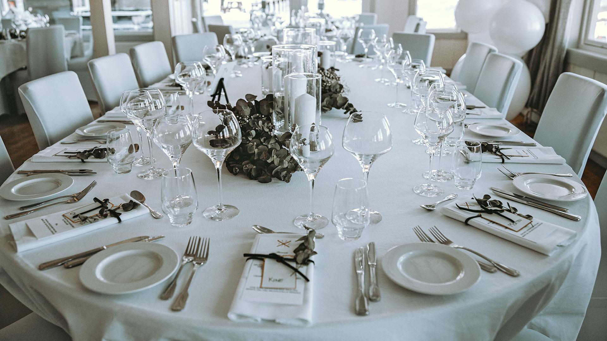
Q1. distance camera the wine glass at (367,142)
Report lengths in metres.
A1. 1.32

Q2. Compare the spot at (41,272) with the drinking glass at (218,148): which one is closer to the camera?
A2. spot at (41,272)

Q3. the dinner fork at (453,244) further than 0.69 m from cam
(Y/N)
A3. Y

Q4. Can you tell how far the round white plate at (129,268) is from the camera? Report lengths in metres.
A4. 1.14

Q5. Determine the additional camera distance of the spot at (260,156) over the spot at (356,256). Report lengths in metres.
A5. 0.32

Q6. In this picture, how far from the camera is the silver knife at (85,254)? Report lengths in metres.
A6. 1.19

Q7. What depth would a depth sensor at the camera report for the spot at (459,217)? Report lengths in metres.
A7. 1.31

